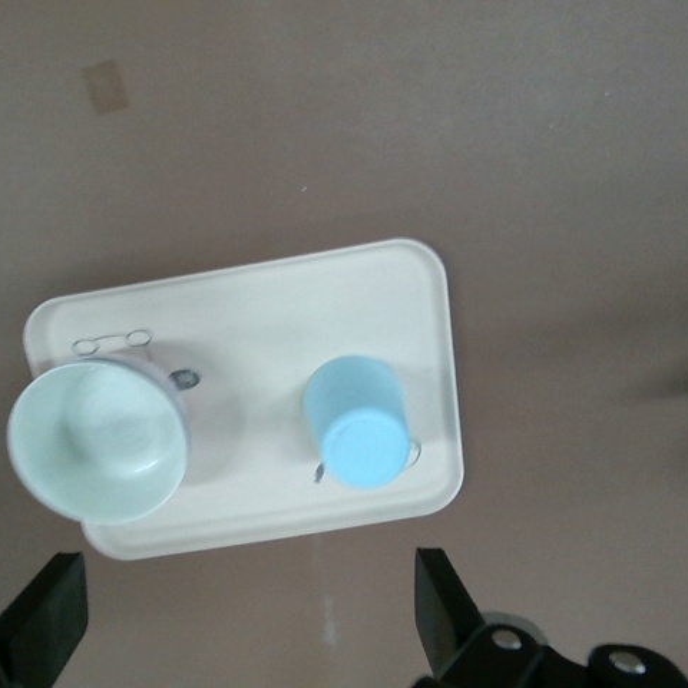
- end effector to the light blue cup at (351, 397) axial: 8 inches
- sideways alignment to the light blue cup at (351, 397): 2 inches to the right
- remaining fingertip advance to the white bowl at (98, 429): 10 inches
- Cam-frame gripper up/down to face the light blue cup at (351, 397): Up
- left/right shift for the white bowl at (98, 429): 5 inches to the left
